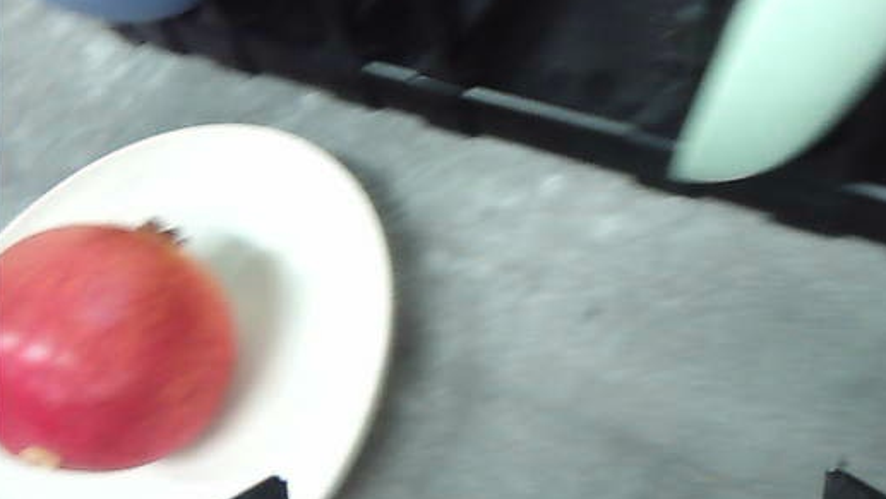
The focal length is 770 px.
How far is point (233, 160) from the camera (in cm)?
30.8
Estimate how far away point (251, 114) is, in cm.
34.6
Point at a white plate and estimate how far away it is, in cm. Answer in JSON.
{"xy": [268, 208], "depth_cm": 30.6}
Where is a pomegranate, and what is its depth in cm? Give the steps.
Position in the image: (115, 331)
Endpoints: (113, 227), (113, 468)
Size in pixels = 468 - 227 = 241 px
True size ~ 7.5 cm
Depth = focal length * true size / size in pixels = 770 * 7.5 / 241 = 24.0 cm
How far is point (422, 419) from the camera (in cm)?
25.7
